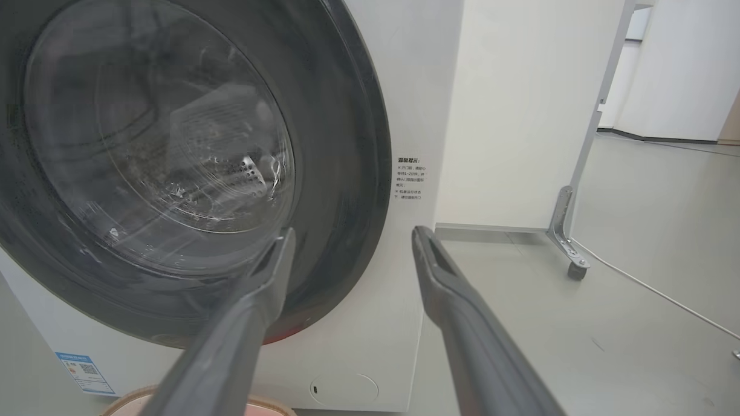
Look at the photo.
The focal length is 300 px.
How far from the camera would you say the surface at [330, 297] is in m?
0.360
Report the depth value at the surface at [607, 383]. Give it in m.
0.570
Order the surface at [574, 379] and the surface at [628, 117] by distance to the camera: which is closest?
surface at [574, 379]
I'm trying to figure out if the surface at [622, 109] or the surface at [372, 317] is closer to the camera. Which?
surface at [372, 317]
